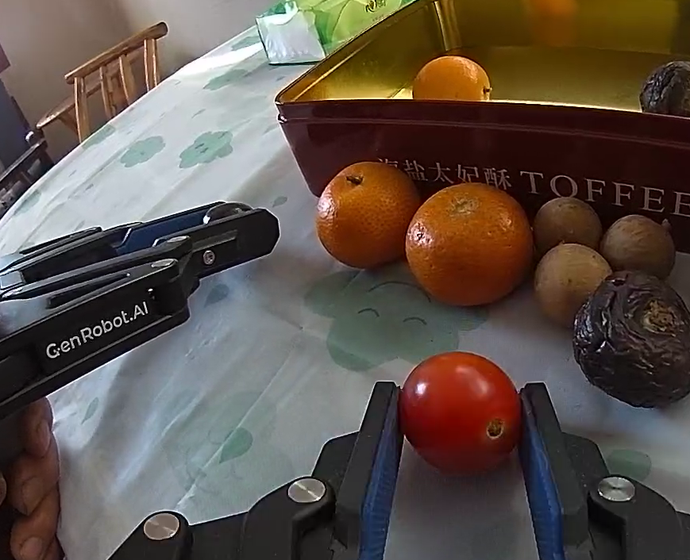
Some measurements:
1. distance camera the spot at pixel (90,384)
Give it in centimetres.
I'd say 20.4 centimetres.
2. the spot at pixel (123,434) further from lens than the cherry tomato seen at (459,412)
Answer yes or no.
Yes
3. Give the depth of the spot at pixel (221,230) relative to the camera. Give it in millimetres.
That's 184 millimetres.
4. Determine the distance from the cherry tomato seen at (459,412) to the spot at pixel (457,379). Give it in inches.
About 0.3 inches, straight-line.
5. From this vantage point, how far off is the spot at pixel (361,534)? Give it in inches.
Its depth is about 2.8 inches.
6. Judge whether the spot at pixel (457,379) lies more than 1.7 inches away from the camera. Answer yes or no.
Yes
